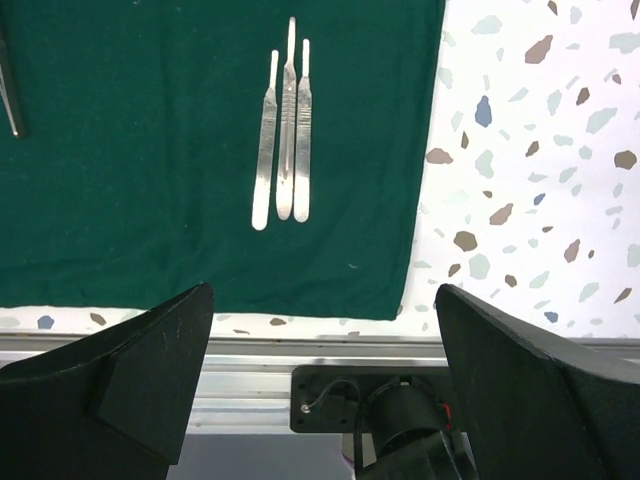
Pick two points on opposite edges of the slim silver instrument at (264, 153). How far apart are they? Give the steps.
True size ≈ 12.6 cm
Endpoints: (258, 230), (274, 50)
Size in pixels = sqrt((274 - 258)^2 + (230 - 50)^2) = 181 px
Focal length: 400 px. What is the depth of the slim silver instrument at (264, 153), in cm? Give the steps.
Distance from the camera = focal length * true size / size in pixels = 400 * 12.6 / 181 = 27.8 cm
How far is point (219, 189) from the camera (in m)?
0.287
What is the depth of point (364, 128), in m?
0.279
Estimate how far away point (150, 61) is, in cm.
25.4
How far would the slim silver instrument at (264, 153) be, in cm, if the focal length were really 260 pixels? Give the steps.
Distance from the camera = focal length * true size / size in pixels = 260 * 12.6 / 181 = 18.1 cm
